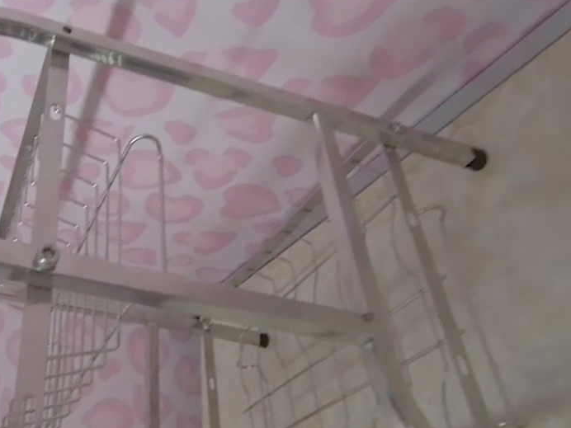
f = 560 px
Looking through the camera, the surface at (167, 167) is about 598 mm away.
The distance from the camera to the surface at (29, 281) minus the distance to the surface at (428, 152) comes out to -234 mm.
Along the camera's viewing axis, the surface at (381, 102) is 545 mm out.
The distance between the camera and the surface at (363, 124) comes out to 425 mm.
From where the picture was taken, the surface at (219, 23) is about 449 mm away.
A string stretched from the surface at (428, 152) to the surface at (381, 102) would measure 103 mm.
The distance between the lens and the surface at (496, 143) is 477 mm.
